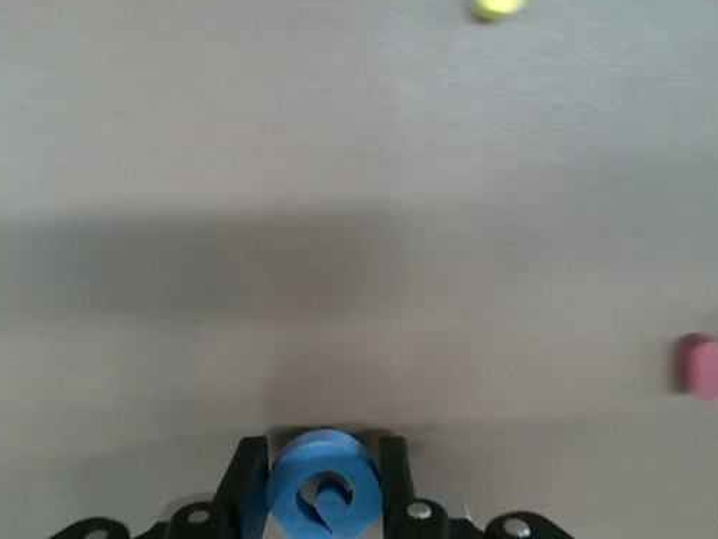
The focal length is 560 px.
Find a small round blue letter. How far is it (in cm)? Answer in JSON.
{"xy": [322, 490], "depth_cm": 14.5}
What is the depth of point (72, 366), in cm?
15.8
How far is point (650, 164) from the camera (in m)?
0.147
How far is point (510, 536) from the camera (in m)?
0.105
